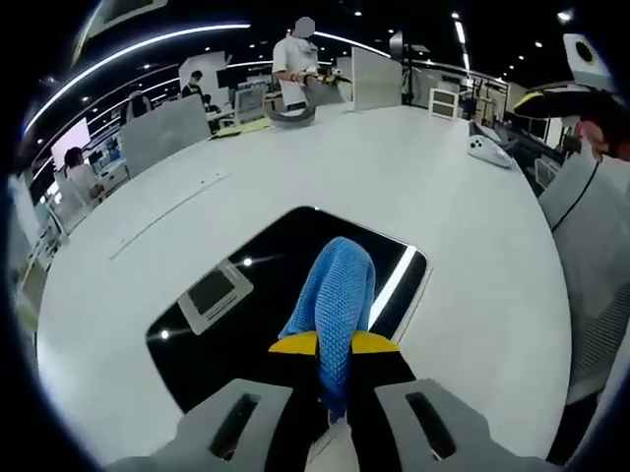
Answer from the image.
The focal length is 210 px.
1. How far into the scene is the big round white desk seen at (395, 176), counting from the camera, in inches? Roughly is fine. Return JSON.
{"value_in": 12}
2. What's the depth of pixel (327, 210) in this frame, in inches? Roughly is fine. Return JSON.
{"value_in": 10}
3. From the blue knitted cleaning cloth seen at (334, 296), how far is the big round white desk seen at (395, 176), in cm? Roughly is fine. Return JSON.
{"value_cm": 26}
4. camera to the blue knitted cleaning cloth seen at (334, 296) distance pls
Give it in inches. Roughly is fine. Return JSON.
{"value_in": 4}
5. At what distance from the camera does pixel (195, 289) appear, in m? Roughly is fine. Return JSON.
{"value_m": 0.16}
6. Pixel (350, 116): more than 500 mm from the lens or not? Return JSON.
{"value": true}
